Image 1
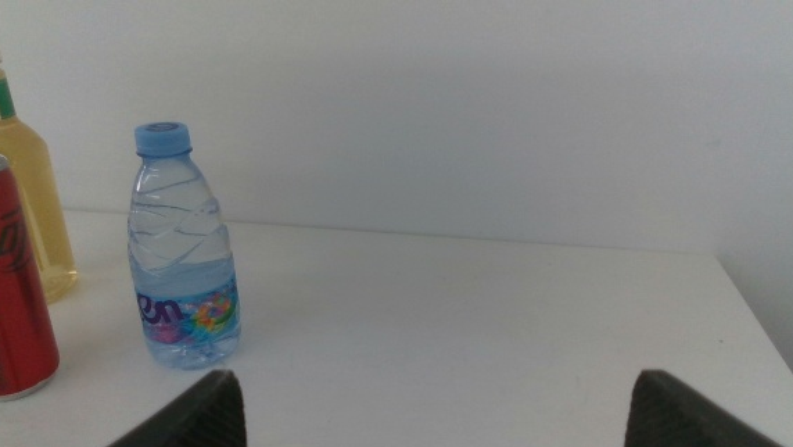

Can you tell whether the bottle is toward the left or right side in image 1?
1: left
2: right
1: left

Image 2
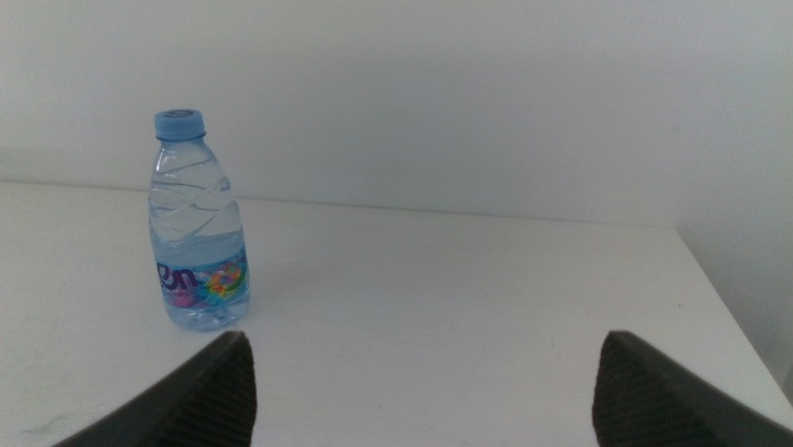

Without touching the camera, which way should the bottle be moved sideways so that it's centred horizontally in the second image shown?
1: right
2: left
1: right

